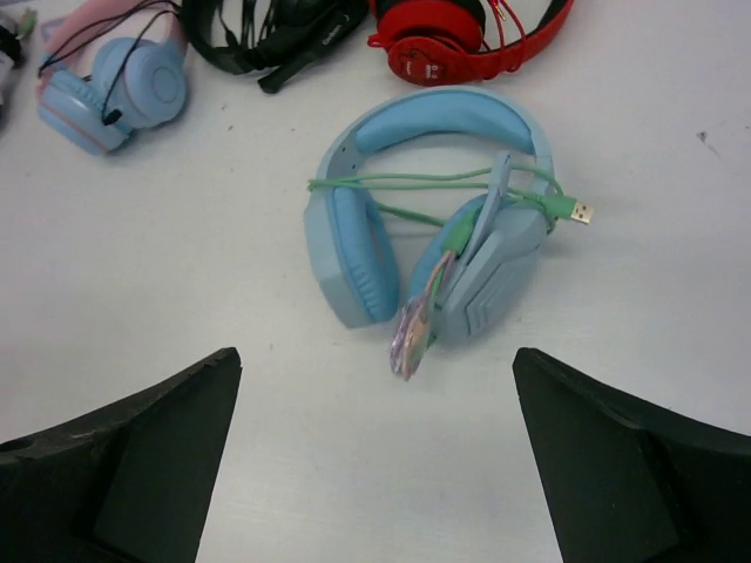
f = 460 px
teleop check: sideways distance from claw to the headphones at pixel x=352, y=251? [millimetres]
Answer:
16 mm to the left.
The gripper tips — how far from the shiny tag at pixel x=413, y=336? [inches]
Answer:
About 5.5 in.
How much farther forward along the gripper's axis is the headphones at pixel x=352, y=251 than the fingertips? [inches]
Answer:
About 5.4 in.
